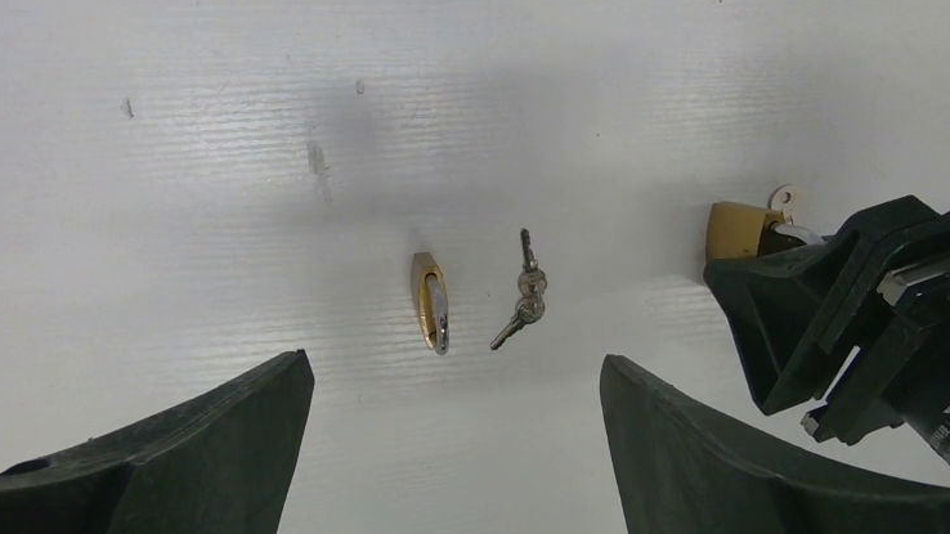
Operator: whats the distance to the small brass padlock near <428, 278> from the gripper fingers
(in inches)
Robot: 3.6
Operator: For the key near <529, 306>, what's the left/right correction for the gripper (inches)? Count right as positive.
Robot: 1.2
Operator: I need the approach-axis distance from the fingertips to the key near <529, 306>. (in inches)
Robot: 3.6
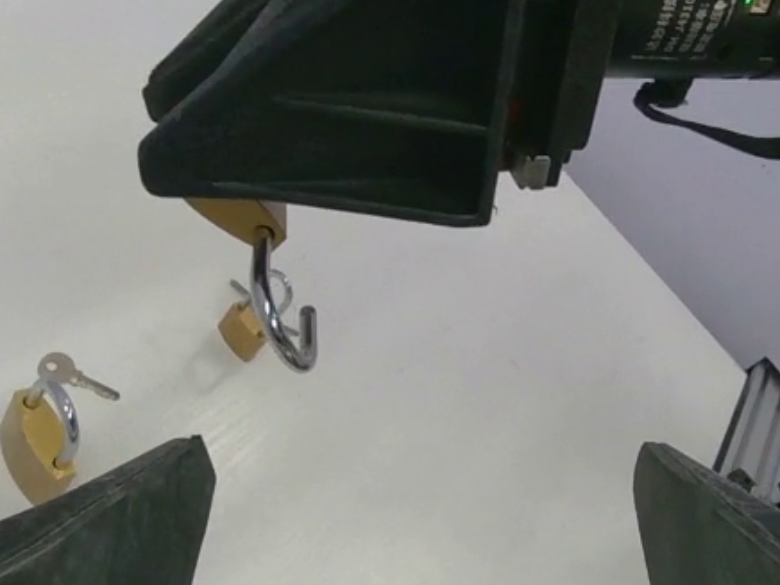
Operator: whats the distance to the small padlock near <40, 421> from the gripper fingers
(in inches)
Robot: 11.0
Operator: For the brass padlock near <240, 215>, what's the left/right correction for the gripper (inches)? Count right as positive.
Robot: -1.9
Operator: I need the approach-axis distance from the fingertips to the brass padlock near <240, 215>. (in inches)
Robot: 2.8
